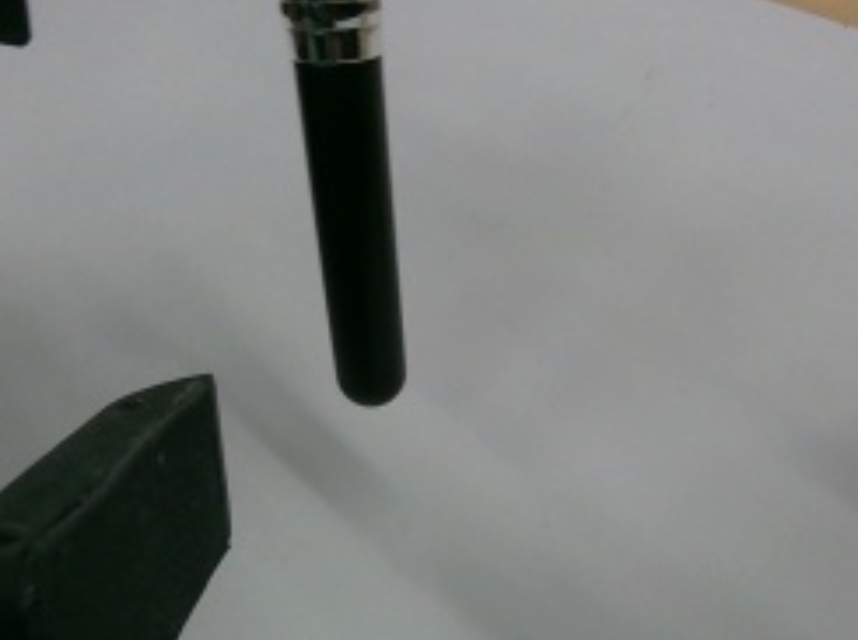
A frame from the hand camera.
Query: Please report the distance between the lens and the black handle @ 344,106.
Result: Estimated at 5.3in.
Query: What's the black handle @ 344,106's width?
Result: 0.5in wide.
